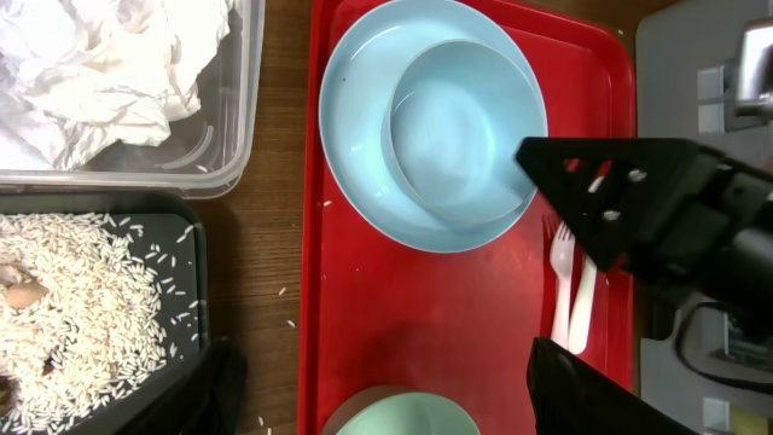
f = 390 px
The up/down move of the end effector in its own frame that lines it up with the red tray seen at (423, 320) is 12.7 centimetres down.
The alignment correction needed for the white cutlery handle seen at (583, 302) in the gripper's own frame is 17.2 centimetres to the right and 14.2 centimetres down.
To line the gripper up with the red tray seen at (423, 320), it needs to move 2.8 centimetres to the right.
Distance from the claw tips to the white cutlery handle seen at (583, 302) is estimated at 30.1 centimetres.
